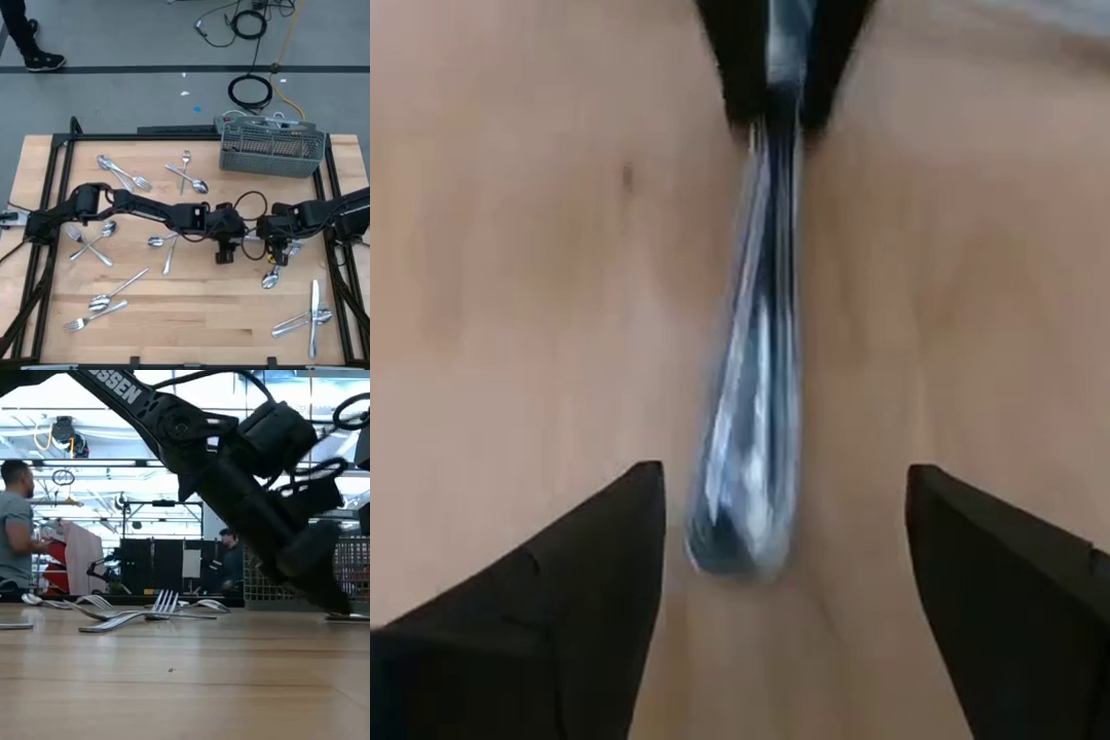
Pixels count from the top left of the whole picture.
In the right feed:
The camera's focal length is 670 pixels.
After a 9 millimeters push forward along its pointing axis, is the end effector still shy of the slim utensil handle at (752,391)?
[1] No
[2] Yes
[2] Yes
